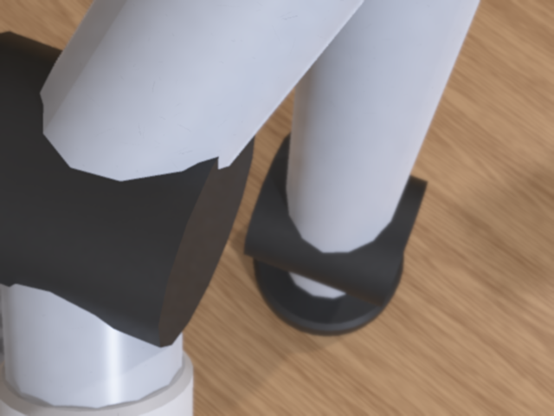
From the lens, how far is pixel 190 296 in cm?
30.9

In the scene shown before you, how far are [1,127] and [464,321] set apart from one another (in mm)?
460

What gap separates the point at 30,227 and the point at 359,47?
13.2 cm

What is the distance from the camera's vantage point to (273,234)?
0.52 m

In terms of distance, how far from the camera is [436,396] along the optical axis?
2.088 ft

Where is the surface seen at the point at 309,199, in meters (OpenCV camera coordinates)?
(0.017, -0.004, 0.459)

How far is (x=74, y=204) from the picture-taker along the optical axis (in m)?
0.27

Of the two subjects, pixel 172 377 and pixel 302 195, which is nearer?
pixel 172 377

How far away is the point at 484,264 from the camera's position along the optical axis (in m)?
0.67

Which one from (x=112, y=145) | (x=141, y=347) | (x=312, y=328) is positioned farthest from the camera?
(x=312, y=328)

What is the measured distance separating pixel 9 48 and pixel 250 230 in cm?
25.5

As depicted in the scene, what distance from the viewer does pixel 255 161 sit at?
694 millimetres

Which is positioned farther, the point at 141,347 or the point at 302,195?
the point at 302,195

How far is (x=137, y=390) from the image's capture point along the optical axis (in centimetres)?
30.3

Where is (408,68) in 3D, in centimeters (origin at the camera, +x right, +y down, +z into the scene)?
(4.9, -5.2, 31.9)

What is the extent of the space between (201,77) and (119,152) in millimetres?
37

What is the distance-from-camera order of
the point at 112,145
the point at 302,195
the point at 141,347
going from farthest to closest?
the point at 302,195, the point at 141,347, the point at 112,145

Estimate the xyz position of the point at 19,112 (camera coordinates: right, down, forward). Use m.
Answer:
(-0.081, -0.030, 0.272)

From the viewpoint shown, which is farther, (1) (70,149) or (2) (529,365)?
(2) (529,365)

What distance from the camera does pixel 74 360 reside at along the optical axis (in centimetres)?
29.3

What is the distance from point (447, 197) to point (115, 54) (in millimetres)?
474

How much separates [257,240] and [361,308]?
13.1 cm

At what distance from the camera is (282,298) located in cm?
62.4
